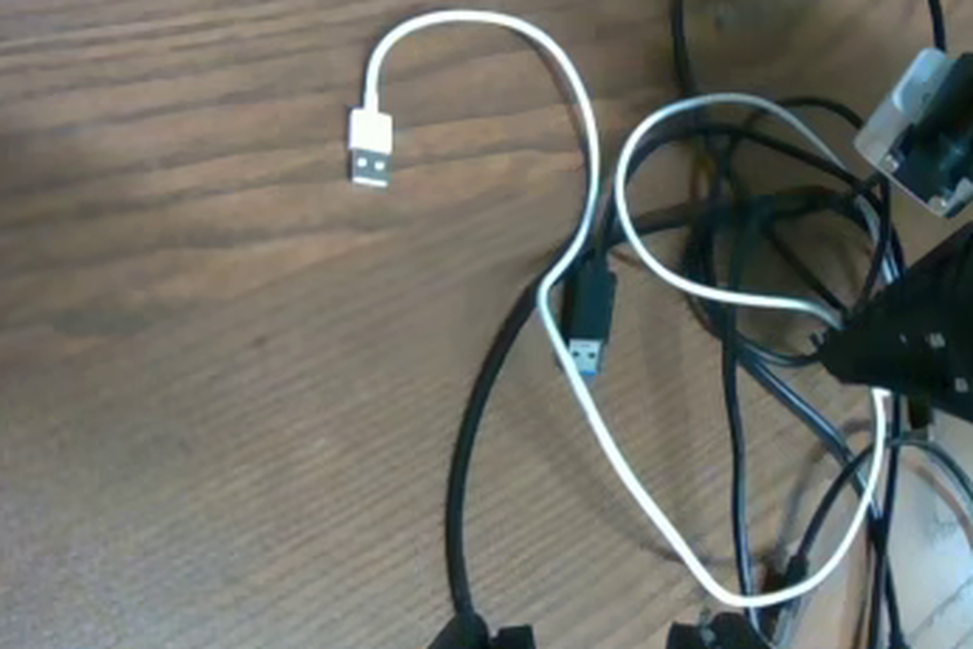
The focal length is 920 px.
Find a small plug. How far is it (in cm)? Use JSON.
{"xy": [373, 125], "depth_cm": 31.8}
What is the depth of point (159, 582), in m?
0.248
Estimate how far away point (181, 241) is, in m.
0.276
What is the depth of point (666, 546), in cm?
34.0
